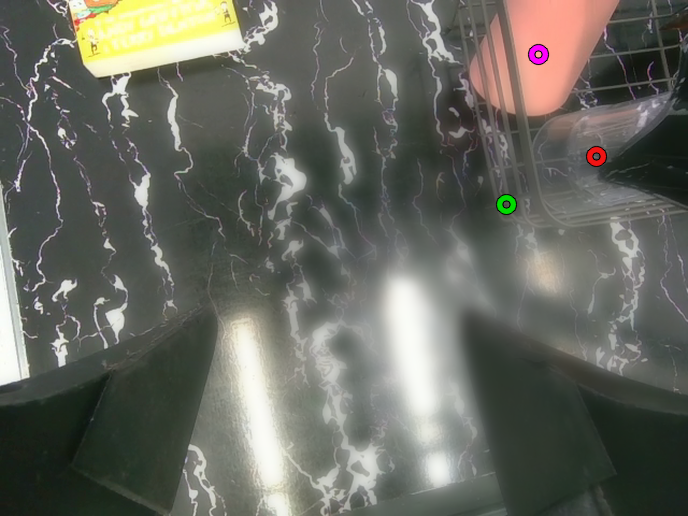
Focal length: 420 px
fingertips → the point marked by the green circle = 27.4cm
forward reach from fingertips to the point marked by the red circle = 16.1cm
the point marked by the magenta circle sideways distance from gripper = 14.1cm right
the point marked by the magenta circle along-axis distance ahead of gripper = 23.2cm
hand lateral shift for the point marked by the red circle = 17.5cm right
